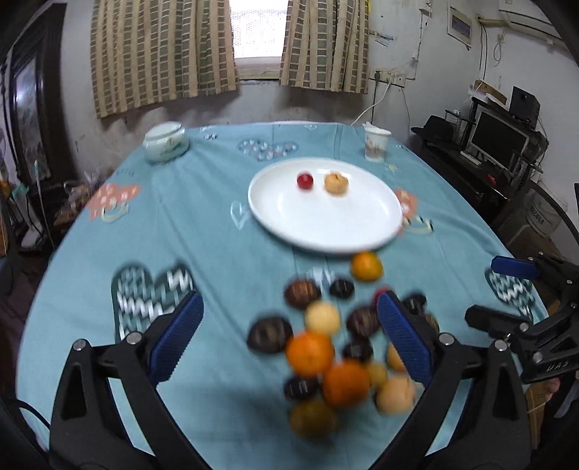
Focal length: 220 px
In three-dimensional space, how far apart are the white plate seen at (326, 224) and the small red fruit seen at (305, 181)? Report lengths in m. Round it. 0.10 meters
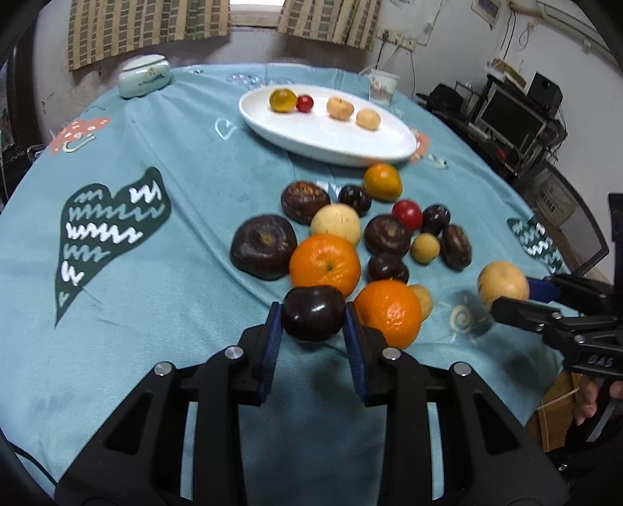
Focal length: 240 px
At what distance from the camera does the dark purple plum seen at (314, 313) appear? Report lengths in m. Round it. 0.11 meters
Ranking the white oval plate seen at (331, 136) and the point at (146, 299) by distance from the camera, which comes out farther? the white oval plate seen at (331, 136)
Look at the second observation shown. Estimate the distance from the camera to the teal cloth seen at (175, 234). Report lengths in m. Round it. 0.16 meters
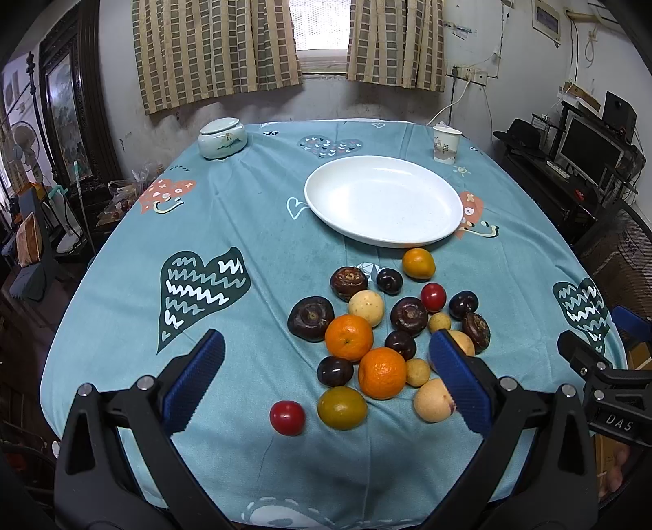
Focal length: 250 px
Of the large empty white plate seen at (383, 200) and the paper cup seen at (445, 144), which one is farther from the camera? the paper cup
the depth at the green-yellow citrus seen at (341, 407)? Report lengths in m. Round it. 0.17 meters
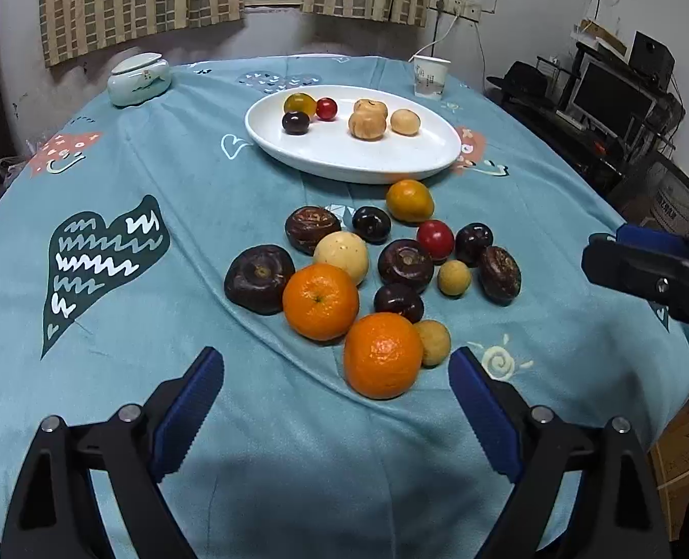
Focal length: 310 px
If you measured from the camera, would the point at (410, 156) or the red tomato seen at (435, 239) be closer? the red tomato seen at (435, 239)
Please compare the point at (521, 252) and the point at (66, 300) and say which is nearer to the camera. the point at (66, 300)
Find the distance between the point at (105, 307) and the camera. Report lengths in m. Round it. 0.18 meters
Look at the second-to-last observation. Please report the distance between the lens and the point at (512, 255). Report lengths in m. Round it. 0.31 meters
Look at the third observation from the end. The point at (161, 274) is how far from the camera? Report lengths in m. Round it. 0.14 meters
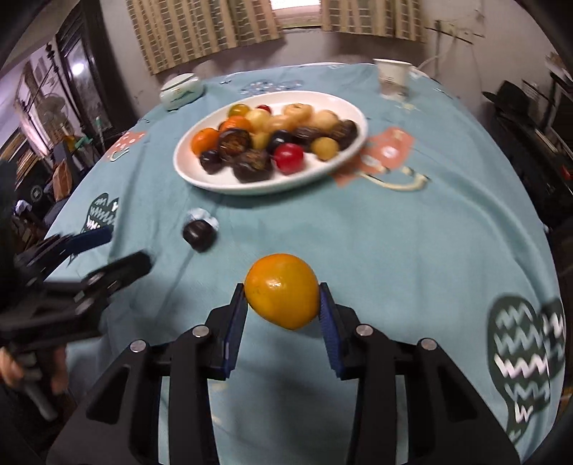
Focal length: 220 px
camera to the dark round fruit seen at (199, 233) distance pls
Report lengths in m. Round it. 0.19 meters
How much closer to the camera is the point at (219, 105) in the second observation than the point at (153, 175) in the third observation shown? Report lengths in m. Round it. 0.68 meters
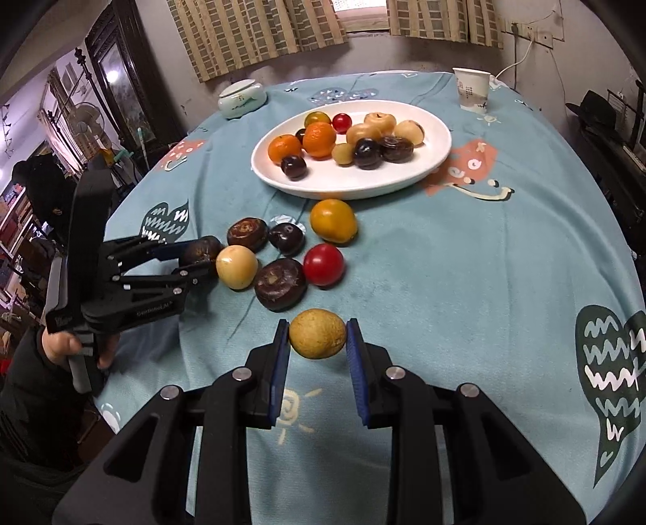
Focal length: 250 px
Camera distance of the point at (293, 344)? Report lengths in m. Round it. 0.11 meters
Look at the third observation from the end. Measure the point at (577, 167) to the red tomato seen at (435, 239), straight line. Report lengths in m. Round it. 0.98 meters
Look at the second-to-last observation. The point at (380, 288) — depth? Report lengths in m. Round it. 0.15 meters
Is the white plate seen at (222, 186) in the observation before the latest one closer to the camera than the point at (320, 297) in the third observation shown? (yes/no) yes
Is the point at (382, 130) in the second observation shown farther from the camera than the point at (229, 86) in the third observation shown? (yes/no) no
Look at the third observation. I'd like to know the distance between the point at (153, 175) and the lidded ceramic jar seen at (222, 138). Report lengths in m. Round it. 0.78 meters
